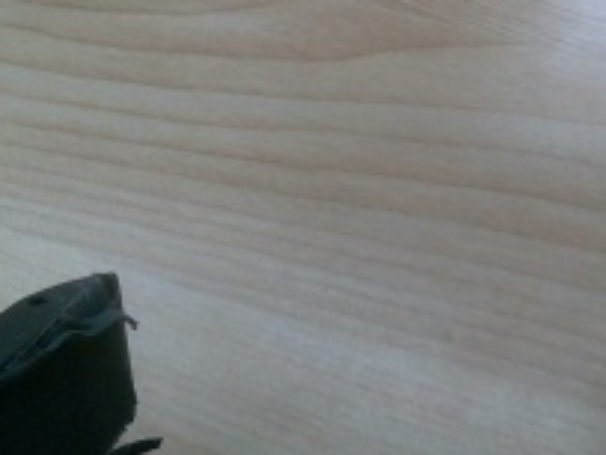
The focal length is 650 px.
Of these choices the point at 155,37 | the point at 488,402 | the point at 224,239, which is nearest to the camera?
the point at 488,402

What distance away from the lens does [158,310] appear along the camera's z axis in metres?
0.12

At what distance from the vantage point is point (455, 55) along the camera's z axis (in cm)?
15.1

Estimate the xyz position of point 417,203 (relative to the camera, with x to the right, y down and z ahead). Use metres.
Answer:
(0.023, -0.005, 0.130)

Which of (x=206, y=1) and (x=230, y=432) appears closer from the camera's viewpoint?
(x=230, y=432)

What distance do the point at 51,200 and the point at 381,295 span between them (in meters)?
0.07

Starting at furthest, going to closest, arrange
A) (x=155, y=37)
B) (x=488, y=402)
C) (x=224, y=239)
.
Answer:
(x=155, y=37) → (x=224, y=239) → (x=488, y=402)

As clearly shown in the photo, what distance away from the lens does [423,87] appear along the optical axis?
14.7cm

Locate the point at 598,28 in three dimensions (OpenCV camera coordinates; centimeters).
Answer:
(7.3, -4.9, 15.2)

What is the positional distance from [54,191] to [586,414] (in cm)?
11.2

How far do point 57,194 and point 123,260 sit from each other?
0.073ft

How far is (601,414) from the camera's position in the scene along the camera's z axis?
0.10 m

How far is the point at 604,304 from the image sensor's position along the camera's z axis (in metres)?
0.12

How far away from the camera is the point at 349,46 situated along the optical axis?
156 mm

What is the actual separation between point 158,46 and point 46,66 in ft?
0.08

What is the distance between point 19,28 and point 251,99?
0.203ft

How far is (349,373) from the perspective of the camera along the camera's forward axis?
0.371ft

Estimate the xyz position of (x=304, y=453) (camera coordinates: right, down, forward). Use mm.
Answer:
(0, 38, 107)

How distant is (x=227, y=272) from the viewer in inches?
4.97

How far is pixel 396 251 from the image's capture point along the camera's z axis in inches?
4.92

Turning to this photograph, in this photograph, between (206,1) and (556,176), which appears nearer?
(556,176)

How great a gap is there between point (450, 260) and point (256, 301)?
0.04 m

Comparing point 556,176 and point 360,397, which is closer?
point 360,397
